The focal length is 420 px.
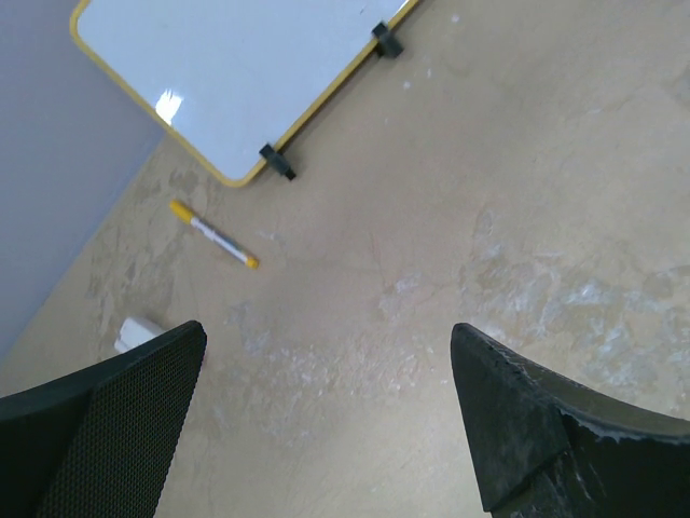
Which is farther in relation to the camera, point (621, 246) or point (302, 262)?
point (302, 262)

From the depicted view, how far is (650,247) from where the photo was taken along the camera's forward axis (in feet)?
0.94

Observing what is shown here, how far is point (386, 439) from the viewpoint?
1.106 ft

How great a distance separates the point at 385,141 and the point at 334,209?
0.08 meters

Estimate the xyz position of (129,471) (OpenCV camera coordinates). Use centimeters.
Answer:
(-5.1, 4.8, 9.6)

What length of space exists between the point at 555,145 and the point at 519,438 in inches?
11.48

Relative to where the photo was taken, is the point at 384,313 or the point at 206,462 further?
the point at 206,462

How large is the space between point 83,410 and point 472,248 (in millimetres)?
299

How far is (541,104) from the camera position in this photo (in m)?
0.33

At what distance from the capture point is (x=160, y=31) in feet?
1.23

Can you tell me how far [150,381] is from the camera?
0.346 ft

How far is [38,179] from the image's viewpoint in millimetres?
457

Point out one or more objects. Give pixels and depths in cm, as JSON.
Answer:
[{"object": "yellow-capped marker", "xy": [214, 233], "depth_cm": 43.7}]

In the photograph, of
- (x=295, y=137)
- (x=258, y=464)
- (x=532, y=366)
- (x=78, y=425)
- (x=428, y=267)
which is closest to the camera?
(x=78, y=425)

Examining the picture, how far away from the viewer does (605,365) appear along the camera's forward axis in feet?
0.93

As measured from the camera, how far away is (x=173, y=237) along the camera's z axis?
1.556 ft

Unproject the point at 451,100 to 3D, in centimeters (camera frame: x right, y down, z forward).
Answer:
(8.8, -14.1, 36.4)

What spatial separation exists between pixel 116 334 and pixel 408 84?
1.383 feet
